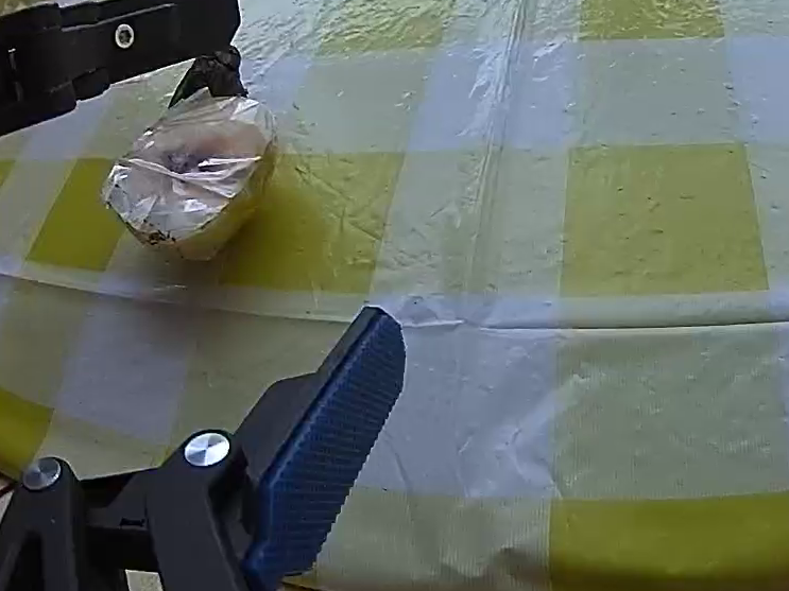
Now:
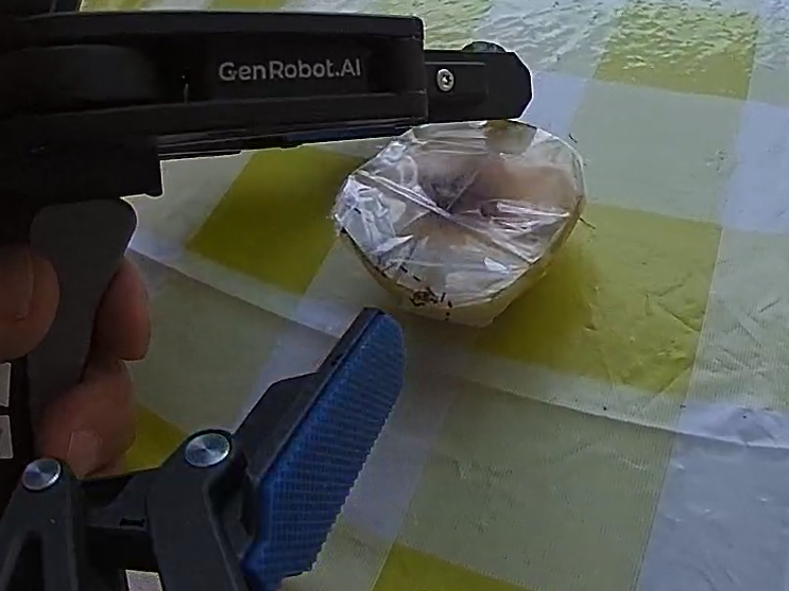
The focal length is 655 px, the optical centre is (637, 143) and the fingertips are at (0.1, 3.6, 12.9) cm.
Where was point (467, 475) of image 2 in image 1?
[213, 383]
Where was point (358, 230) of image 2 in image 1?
[117, 201]
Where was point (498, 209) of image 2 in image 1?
[210, 163]
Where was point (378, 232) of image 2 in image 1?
[129, 199]
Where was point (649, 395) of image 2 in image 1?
[341, 296]
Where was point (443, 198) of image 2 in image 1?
[175, 164]
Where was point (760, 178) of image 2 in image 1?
[441, 108]
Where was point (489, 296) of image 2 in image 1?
[200, 229]
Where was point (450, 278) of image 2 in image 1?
[173, 220]
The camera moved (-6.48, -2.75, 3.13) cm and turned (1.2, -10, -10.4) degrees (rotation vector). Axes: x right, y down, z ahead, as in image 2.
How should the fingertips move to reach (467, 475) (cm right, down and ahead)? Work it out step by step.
Same point in image 1: (213, 383)
Lens distortion: large, but it has little effect on this depth
Without the rotation = (213, 383) rotated by (-1.2, 10, 10.4) degrees = (325, 311)
Parallax in y = 311 − 475 = -164 px
Pixels from centre = 311 − 143 = 168 px
Depth = (focal length × move down − pixels from centre × move ahead) / parallax = (655 × (-2.75) − 168 × 3.13) / (-164) = (-1801.25 − 525.84) / (-164) = -2327.09 / (-164) = 14.2 cm
Right of the camera ≈ -4.2 cm
Down from the camera ≈ 8.2 cm
From the fingertips = (right, down, depth) − fingertips = (-4.2, 8.2, 14.2) − (0.1, 3.6, 12.9) = (-4.3, 4.6, 1.3) cm
Between the fingers? no
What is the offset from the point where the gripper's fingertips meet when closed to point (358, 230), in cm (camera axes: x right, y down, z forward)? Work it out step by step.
Same point in image 1: (117, 201)
Lens distortion: too large to triangulate
Depth ≈ 15.1 cm
Right of the camera ≈ -6.9 cm
Down from the camera ≈ 2.2 cm
From the fingertips = (right, down, depth) − fingertips = (-6.9, 2.2, 15.1) − (0.1, 3.6, 12.9) = (-7.0, -1.4, 2.2) cm
Between the fingers? no
